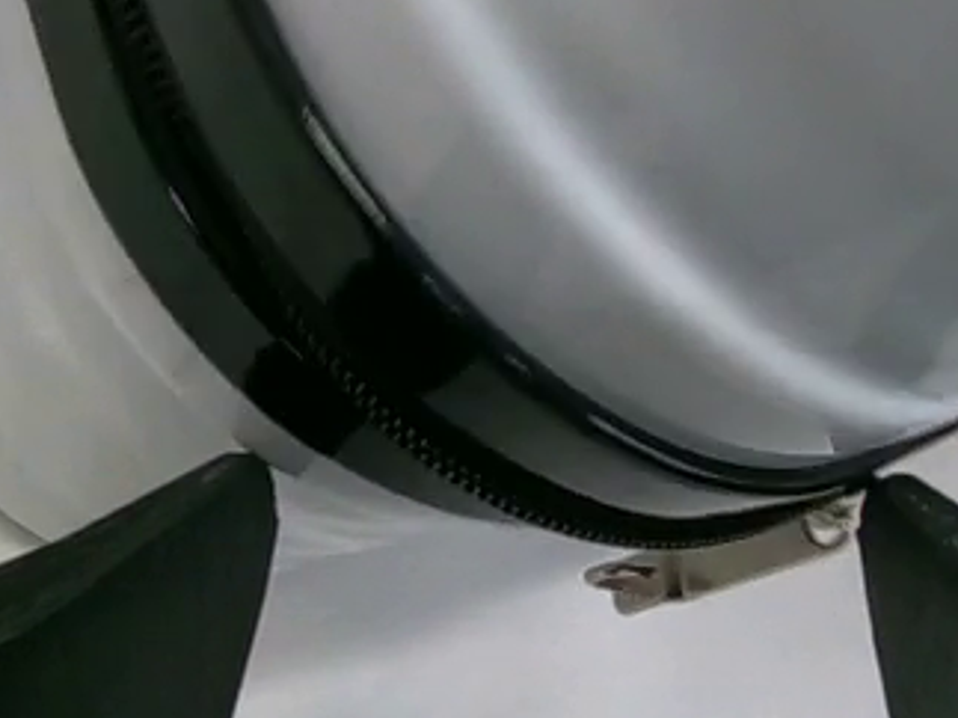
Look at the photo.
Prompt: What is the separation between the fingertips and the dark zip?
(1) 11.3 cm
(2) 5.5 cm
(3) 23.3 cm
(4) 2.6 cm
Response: (4)

